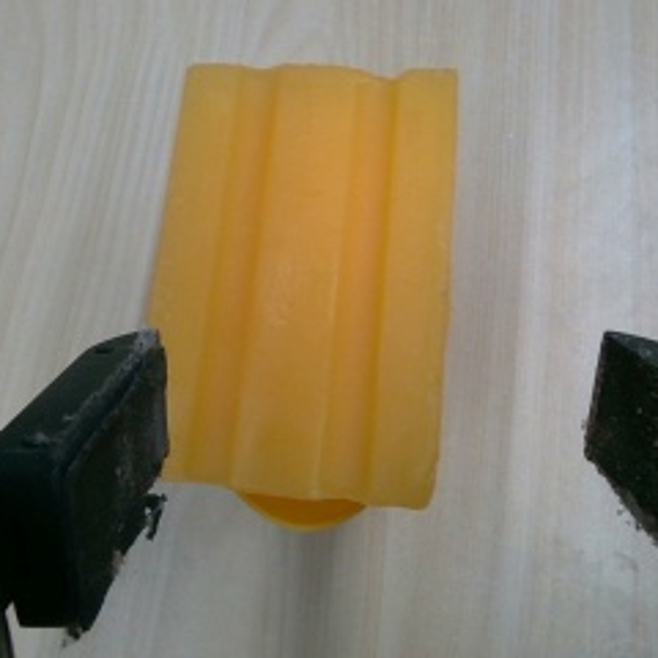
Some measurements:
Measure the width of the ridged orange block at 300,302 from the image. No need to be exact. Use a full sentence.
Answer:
Side to side, the width of the ridged orange block at 300,302 is about 7 centimeters.
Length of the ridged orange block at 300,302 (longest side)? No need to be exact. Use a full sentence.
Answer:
At full length, the ridged orange block at 300,302 measures close to 12 centimeters.
